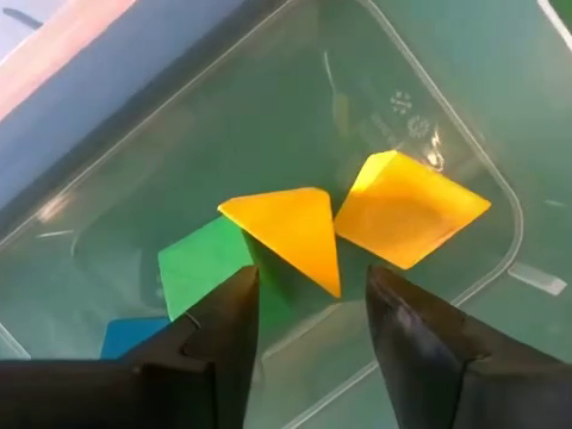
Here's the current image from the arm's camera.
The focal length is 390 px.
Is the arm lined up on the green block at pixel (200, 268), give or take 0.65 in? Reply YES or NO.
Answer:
NO
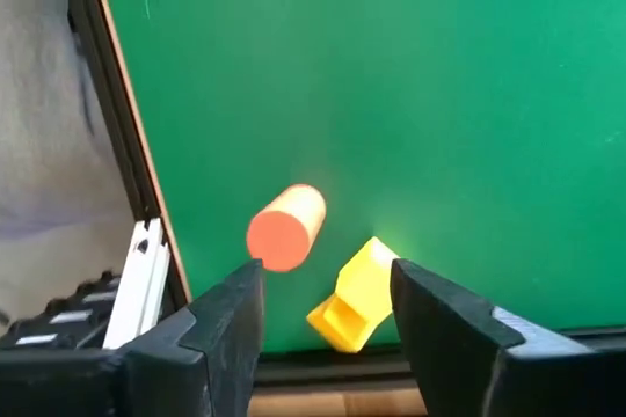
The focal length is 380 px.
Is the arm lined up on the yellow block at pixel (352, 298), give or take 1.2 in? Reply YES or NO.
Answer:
NO
